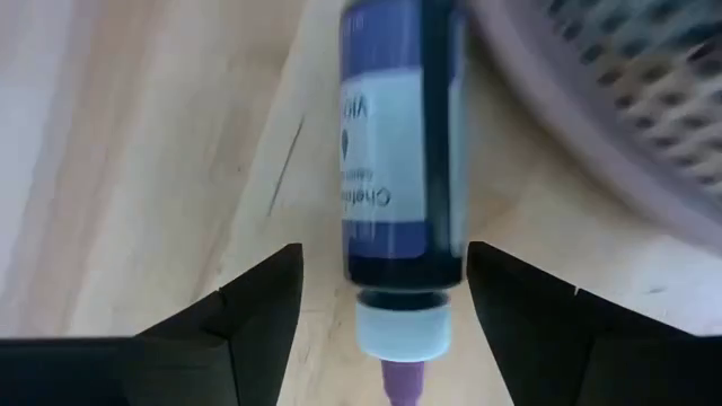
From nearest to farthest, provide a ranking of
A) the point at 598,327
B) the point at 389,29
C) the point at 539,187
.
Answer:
1. the point at 598,327
2. the point at 389,29
3. the point at 539,187

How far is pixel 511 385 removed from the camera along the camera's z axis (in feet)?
0.276

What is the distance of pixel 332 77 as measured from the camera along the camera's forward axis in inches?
4.80

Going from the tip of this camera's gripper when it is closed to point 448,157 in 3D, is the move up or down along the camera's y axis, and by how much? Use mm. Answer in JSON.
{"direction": "up", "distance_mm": 29}

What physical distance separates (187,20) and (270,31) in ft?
0.093

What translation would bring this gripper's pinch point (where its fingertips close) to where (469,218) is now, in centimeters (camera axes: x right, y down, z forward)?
(2.6, -1.2, 1.3)

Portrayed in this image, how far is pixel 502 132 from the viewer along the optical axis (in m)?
0.121

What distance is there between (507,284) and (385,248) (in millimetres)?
30

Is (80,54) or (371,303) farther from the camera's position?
(80,54)

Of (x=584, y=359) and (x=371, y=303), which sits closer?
(x=584, y=359)

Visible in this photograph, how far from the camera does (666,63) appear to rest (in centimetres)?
7.0

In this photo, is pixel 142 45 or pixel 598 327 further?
pixel 142 45

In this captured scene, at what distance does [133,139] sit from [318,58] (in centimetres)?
6.9

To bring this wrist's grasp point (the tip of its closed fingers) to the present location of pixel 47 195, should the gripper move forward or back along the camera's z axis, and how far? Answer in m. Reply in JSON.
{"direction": "forward", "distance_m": 0.018}

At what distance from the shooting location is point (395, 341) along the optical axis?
0.095 metres

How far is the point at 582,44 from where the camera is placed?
0.084 meters

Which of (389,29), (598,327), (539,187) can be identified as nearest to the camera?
(598,327)

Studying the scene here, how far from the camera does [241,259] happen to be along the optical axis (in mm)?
126

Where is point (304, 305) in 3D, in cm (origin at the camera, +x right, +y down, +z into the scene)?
(-1.9, 3.6, 12.6)

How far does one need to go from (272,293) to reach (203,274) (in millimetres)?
61

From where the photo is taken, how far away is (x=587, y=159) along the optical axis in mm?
109

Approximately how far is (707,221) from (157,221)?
0.163 m

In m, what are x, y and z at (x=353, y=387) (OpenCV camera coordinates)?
(-0.002, 0.065, 0.127)

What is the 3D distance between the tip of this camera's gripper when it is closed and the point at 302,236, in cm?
3.4

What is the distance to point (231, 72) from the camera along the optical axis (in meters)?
0.123

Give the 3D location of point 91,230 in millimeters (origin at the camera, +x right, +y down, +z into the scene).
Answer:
(-93, 11, 127)
